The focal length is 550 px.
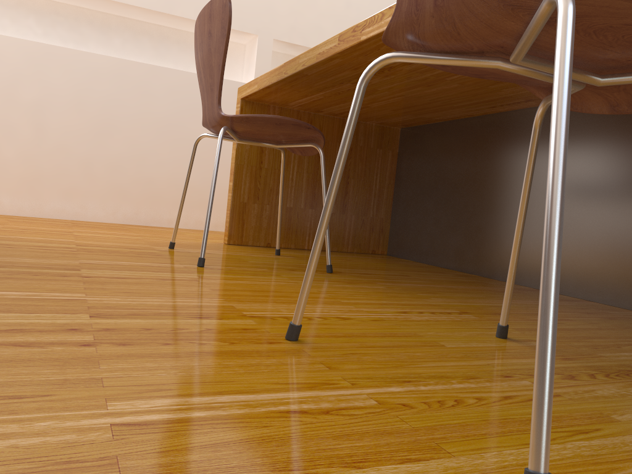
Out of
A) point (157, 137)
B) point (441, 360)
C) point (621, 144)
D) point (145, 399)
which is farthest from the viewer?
point (157, 137)

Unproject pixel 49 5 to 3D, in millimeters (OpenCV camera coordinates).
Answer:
(-1299, -1130, 2669)

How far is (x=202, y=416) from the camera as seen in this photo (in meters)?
0.44

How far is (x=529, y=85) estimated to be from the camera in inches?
29.1

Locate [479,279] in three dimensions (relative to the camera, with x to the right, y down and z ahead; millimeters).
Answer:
(523, 137, 1748)

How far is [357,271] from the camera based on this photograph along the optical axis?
1634mm

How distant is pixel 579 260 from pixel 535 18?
3.97 ft

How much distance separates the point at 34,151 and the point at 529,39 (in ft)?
8.22

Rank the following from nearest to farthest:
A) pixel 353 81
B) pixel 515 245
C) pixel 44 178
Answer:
1. pixel 515 245
2. pixel 353 81
3. pixel 44 178

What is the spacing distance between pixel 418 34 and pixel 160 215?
7.70 ft

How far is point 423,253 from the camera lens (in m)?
2.17

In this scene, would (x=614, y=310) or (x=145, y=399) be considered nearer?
(x=145, y=399)

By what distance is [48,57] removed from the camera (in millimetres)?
2495

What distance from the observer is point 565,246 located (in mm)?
1564

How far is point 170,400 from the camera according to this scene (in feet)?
1.52

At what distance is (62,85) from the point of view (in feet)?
8.29

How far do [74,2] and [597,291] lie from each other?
8.57 feet

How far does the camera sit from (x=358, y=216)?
7.66 feet

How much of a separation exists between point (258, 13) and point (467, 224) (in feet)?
5.56

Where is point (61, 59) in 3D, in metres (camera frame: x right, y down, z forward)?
(-1.17, -0.82, 2.52)

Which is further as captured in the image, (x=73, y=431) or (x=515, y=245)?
(x=515, y=245)

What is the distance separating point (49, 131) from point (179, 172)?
0.62 metres

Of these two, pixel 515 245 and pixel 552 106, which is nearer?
pixel 552 106
